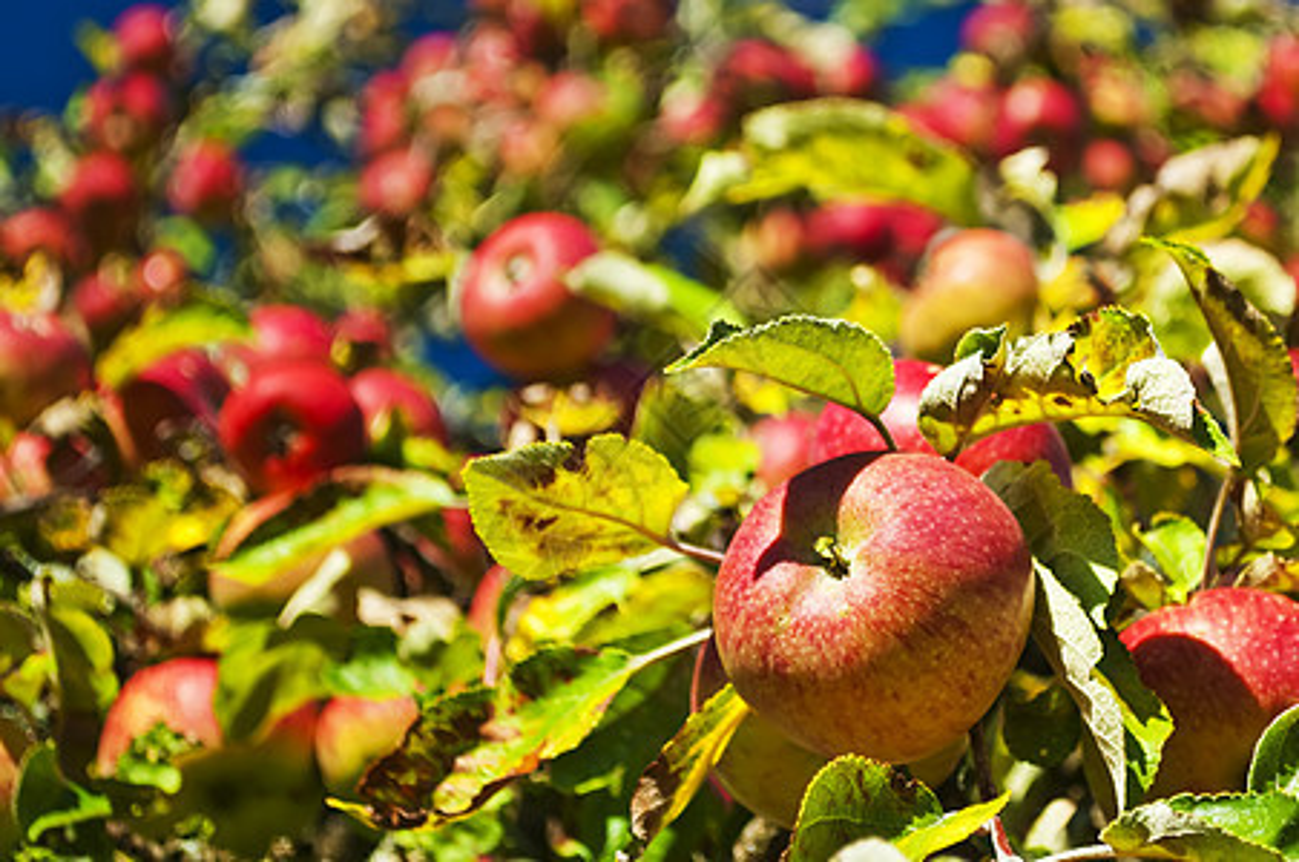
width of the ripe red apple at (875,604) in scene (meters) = 0.07
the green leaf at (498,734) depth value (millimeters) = 538
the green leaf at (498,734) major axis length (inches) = 4
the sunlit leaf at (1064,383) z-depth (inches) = 19
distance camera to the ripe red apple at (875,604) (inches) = 19
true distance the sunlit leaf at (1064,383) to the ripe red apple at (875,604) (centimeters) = 7
